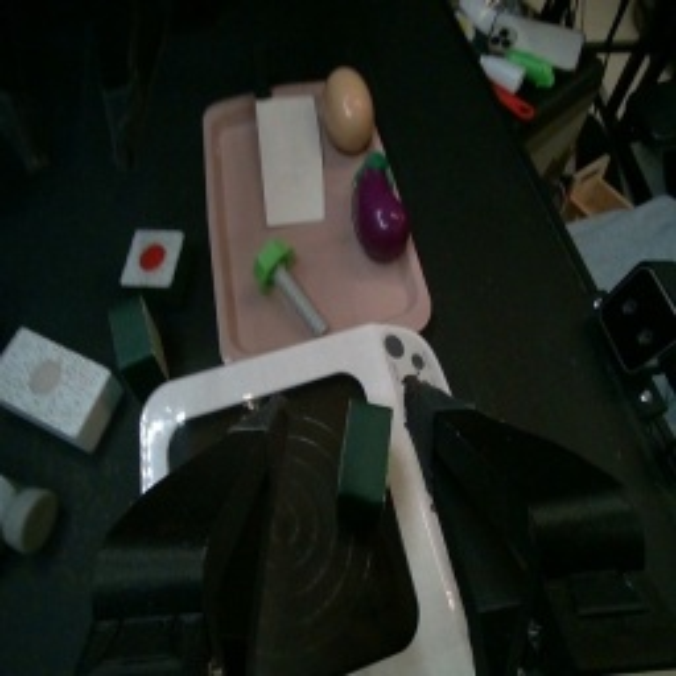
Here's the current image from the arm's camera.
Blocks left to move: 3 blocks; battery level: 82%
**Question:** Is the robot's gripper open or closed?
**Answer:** Open

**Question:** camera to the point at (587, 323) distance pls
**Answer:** It's 336 mm away.

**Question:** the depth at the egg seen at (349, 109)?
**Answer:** The egg seen at (349, 109) sits about 382 mm away.

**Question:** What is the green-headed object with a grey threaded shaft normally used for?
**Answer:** Fastening things together

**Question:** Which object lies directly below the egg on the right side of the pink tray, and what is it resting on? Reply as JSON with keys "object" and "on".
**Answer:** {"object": "eggplant", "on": "pink tray"}

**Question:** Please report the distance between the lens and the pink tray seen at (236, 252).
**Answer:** Close to 357 mm.

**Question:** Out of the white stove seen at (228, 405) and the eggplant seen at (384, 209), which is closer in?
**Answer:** The white stove is closer to the camera.

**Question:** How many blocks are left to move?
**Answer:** 3 blocks

